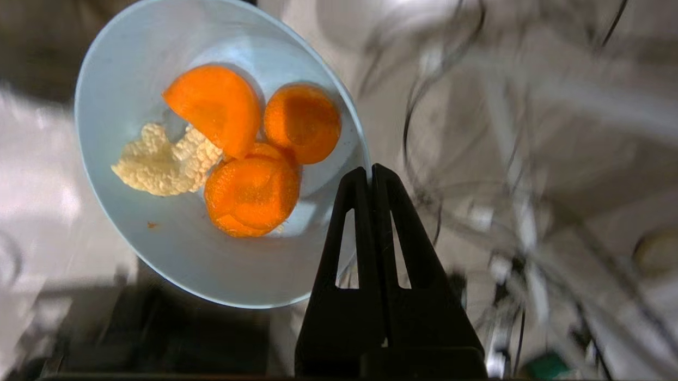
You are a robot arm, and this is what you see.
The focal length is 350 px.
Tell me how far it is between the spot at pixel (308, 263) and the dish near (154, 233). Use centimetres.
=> ~6.7 centimetres.
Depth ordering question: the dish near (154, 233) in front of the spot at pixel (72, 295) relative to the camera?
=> Yes.
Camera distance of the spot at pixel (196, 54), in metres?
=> ~0.135 metres.
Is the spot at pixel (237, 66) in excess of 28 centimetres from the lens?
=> No.
